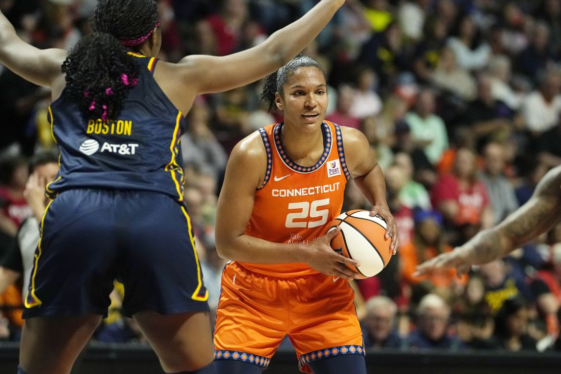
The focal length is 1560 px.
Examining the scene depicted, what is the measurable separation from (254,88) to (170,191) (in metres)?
13.2

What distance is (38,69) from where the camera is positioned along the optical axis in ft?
19.6

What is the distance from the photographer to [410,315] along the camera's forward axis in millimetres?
13906

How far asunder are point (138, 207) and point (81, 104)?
50cm

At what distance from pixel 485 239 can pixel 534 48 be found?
17.3m

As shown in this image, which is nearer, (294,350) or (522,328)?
(294,350)

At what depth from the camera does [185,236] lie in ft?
18.6

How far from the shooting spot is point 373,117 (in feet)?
62.0

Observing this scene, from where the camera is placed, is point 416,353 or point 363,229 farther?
point 416,353

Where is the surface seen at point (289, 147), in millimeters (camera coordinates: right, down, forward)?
(44, -195, 7695)

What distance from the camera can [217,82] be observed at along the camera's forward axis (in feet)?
19.6

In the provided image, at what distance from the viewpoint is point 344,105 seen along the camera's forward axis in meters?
19.1

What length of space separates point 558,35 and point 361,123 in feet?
28.3

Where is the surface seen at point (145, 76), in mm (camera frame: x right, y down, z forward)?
(-507, -416, 5863)

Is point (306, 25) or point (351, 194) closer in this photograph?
point (306, 25)

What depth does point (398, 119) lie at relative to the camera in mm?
20187

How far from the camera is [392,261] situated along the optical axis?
49.8 ft

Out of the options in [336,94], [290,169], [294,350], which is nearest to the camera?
[290,169]

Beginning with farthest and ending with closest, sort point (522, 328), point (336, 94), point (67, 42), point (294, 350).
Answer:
point (336, 94) > point (67, 42) > point (522, 328) > point (294, 350)

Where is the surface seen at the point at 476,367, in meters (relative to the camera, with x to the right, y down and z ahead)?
(1.49, 1.37, 11.87)

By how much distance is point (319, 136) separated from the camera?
7.86 meters

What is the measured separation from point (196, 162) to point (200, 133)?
47cm

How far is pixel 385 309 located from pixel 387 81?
31.1 ft
